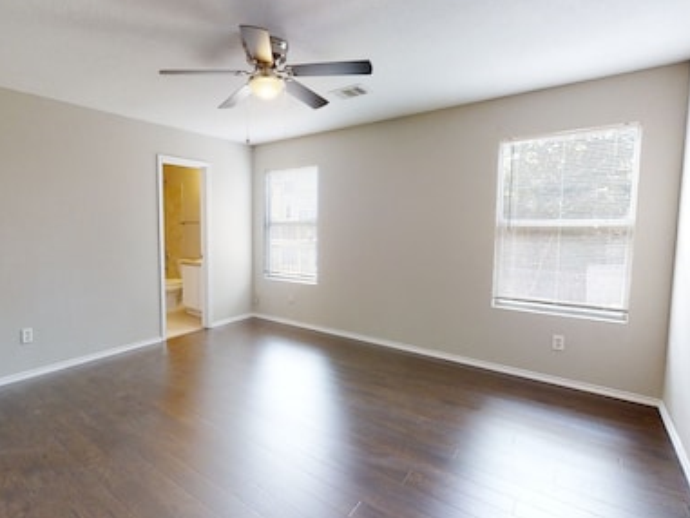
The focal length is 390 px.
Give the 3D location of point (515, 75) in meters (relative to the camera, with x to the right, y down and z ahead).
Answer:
(1.18, -1.36, 3.13)

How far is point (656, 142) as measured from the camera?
318 cm

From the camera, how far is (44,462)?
6.32 ft

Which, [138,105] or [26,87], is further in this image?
[138,105]

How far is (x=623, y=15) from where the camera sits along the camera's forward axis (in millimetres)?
2336

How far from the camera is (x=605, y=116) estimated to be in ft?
10.8

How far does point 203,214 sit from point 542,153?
3.53 meters

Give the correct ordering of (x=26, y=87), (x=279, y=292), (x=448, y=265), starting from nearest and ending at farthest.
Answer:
(x=26, y=87) → (x=448, y=265) → (x=279, y=292)

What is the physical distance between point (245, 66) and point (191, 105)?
958 mm

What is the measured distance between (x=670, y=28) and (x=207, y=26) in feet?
8.44

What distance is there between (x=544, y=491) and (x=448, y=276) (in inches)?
81.7

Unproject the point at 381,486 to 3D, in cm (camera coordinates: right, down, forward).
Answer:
(14, 116, 209)

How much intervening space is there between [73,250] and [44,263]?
0.27m

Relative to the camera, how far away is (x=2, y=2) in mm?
1592

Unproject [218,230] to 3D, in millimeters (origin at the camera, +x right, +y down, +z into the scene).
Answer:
(-1687, -365, 4769)

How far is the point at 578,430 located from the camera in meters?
2.87

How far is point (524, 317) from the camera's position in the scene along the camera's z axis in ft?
12.2

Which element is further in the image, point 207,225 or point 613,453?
point 207,225

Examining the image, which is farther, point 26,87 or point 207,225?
point 207,225

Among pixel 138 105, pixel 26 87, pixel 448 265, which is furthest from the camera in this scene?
pixel 448 265

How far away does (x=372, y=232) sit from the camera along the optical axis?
443cm

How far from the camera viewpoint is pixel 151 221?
386cm

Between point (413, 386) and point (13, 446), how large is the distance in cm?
285
